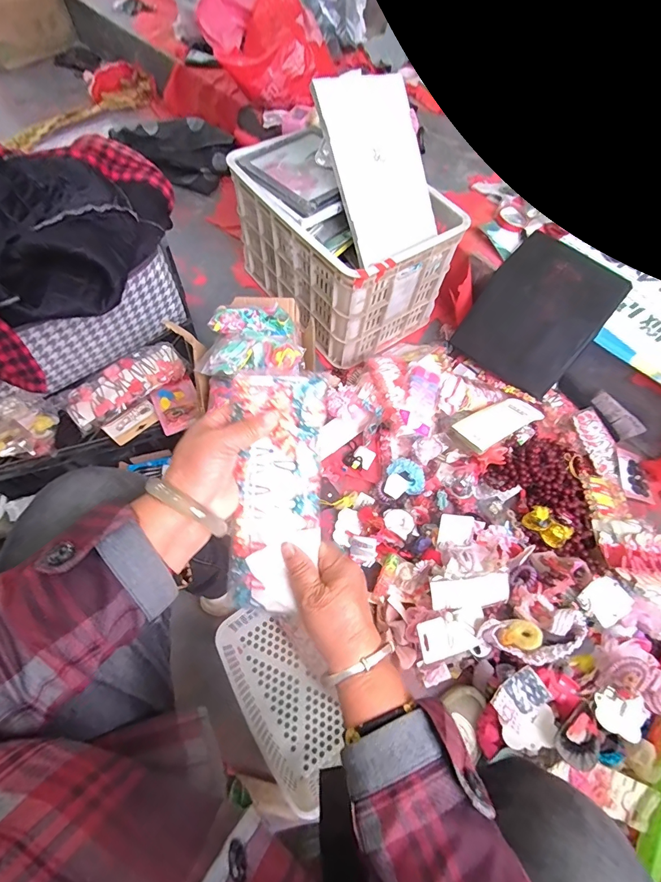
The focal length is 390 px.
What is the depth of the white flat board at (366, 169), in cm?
82.1
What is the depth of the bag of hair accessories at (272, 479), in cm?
35.3
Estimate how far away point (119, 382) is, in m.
0.707
